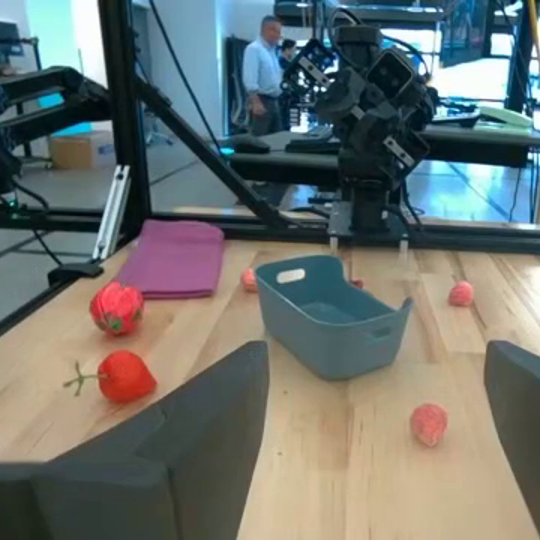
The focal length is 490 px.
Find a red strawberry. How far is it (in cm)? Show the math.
Position in the image: (126, 381)
Endpoints: (102, 362), (116, 402)
Apparent size = sqrt((116 - 102)^2 + (402 - 362)^2) = 42 px
Actual size ≈ 3.2 cm
Distance from the camera = focal length * actual size / apparent size = 490 * 3.2 / 42 = 37.3 cm
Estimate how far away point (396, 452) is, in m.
0.340
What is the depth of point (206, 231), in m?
0.737
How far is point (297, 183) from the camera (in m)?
1.207
